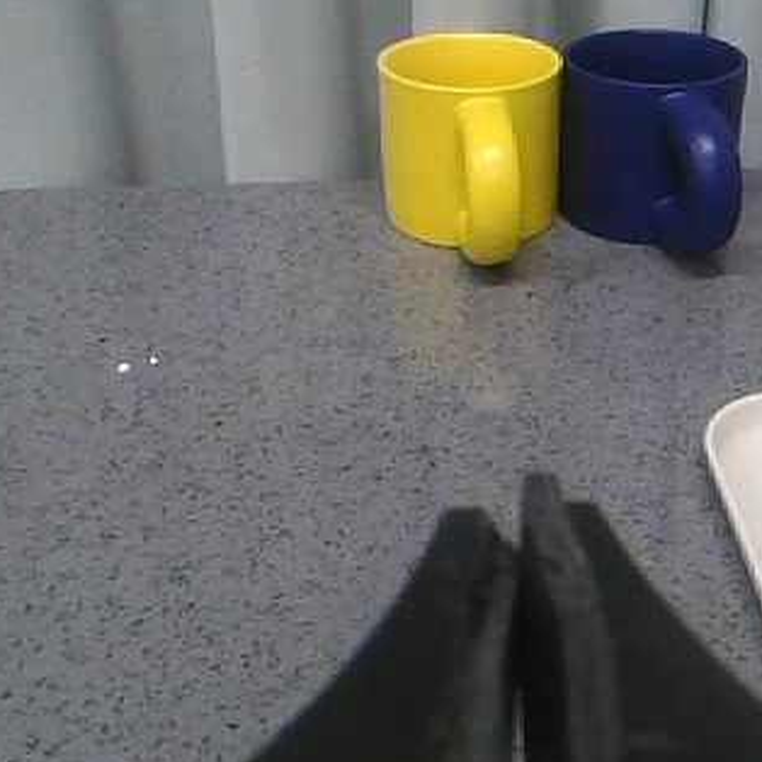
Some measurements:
the yellow mug at [472, 100] breadth:
8.3 cm
camera range to the yellow mug at [472, 100]:
53.1 cm
